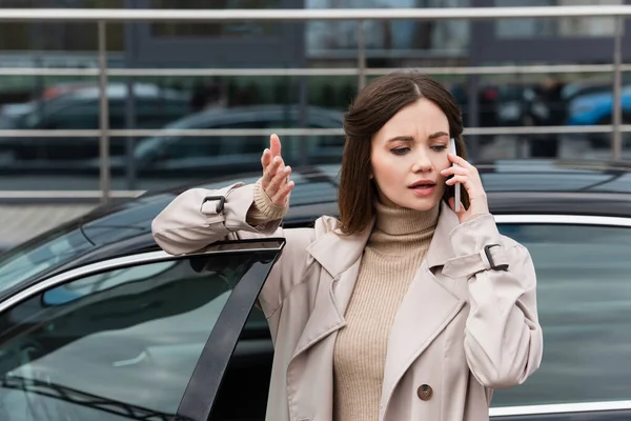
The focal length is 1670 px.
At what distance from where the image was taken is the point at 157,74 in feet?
35.1

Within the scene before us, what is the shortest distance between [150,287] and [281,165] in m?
0.77

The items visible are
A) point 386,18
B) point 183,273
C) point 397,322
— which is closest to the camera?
point 397,322

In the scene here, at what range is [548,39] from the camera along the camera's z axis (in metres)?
14.0

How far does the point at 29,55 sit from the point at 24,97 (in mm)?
2022

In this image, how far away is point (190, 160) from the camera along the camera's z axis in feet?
38.9

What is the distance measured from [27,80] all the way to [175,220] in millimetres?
7748

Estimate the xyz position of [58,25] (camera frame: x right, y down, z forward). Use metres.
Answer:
(-2.15, -1.54, 13.93)

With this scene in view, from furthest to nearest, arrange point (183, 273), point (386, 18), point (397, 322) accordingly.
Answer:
point (386, 18)
point (183, 273)
point (397, 322)

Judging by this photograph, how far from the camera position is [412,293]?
3243 millimetres

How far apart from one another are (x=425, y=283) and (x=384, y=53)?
32.7 ft

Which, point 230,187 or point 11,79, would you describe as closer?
point 230,187

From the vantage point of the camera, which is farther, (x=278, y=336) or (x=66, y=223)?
(x=66, y=223)

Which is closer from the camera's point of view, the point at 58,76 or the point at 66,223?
the point at 66,223

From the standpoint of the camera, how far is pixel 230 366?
403 centimetres

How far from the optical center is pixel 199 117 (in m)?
12.2

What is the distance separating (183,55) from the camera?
570 inches

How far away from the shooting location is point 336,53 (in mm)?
14386

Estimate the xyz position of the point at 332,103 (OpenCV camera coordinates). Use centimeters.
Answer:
(11, -70, 1091)

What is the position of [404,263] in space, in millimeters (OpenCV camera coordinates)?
(180, 107, 3373)

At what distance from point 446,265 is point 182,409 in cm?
70

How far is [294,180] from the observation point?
4.41 metres

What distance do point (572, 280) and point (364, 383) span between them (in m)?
0.99
